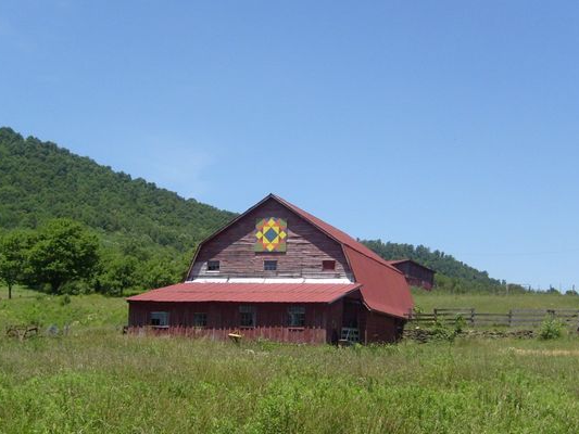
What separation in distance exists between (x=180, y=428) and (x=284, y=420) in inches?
49.6

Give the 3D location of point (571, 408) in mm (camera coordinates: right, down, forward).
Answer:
(4129, 2804, 10903)

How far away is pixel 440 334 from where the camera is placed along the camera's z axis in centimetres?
3834

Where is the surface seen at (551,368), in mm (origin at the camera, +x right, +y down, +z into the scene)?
(6448, 3734, 18370)

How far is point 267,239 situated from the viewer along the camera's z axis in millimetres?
39157

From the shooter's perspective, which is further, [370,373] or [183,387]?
[370,373]

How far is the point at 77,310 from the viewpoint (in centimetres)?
5601

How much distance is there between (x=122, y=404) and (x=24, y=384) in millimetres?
2958

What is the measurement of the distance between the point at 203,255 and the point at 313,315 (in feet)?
29.0

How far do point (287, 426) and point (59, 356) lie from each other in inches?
385

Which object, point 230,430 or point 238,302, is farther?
point 238,302

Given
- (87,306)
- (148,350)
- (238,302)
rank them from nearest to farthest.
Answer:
(148,350), (238,302), (87,306)

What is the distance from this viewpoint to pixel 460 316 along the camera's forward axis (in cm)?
4059

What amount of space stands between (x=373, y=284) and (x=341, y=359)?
21.2 meters

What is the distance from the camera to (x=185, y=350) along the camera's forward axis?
20080 millimetres

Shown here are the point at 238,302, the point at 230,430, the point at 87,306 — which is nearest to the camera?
the point at 230,430

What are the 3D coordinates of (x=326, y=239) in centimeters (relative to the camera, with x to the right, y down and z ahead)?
(189, 115, 3828)

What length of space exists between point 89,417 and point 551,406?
6.62 meters

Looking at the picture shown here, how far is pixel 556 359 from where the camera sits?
2237cm

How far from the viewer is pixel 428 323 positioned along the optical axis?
1635 inches

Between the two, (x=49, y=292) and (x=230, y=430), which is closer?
(x=230, y=430)

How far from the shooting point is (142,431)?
28.5 feet

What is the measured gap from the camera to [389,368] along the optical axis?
16.5 metres
